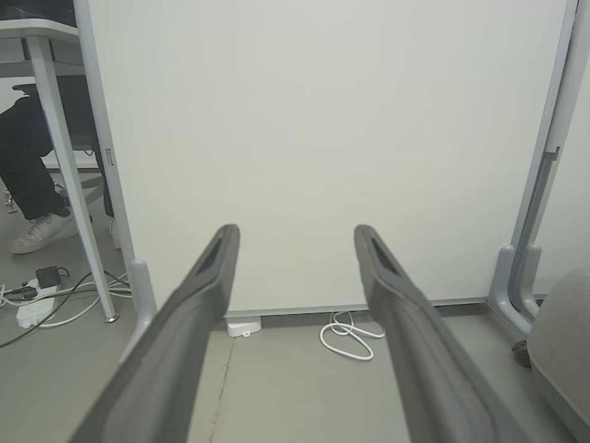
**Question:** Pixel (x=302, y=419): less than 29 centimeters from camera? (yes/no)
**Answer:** No.

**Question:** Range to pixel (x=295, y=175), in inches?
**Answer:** Estimated at 26.6 inches.

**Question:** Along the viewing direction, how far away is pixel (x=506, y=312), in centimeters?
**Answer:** Depth: 78.3 centimeters.

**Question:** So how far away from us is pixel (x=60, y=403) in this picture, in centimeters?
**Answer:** 65.5 centimeters.

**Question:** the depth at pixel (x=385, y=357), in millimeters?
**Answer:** Roughly 752 millimeters from the viewpoint.

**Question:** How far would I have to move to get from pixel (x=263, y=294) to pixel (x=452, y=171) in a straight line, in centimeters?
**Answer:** Close to 55.9 centimeters.

